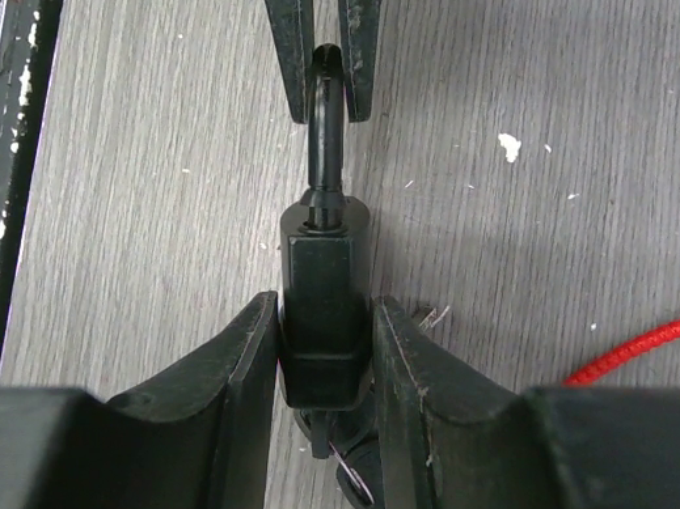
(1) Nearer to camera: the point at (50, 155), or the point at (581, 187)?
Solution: point at (581, 187)
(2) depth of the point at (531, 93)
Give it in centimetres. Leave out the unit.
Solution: 18.0
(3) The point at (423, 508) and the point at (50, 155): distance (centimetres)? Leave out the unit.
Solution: 21.1
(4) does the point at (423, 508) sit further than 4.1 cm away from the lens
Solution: Yep
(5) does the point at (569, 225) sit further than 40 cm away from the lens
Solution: Nope
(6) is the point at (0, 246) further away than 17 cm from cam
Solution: Yep
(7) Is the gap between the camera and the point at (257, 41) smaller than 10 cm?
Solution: Nope
